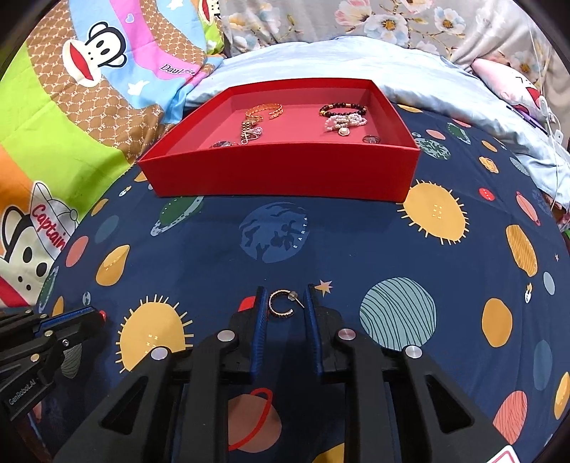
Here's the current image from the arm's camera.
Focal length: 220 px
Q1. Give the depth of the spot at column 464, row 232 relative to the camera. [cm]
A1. roughly 13.5 centimetres

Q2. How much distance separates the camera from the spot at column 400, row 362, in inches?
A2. roughly 2.4 inches

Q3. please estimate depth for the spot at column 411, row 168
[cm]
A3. roughly 13.0 centimetres

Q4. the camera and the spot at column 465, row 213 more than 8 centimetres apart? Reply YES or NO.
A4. YES

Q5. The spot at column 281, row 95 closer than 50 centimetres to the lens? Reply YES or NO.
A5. YES

